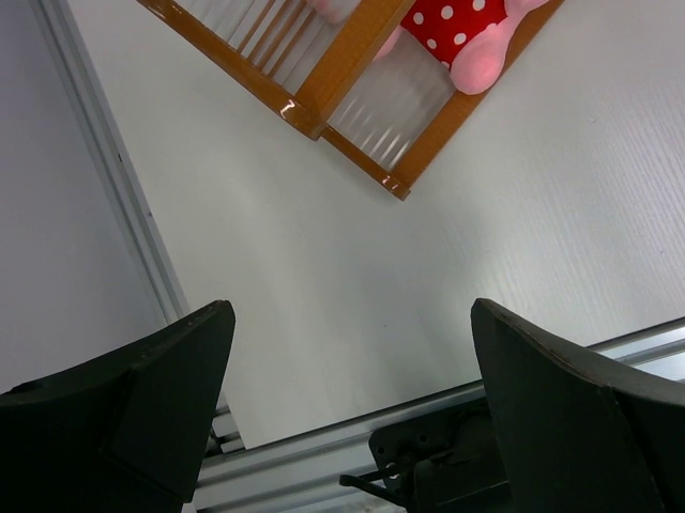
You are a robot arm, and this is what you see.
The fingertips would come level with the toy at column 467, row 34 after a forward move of 21.0 centimetres.
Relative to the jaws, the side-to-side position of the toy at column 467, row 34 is 7.6 centimetres right.
